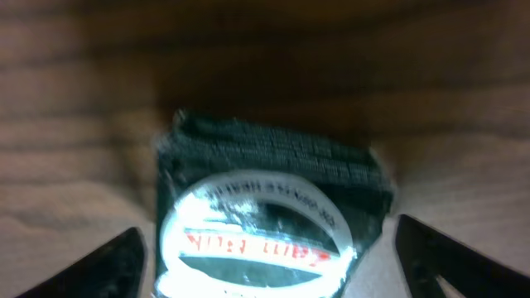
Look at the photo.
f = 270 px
Query: Which direction and how far sideways to align the fingertips with the green packet? [millimeters] A rough figure will do.
Result: right: 4 mm
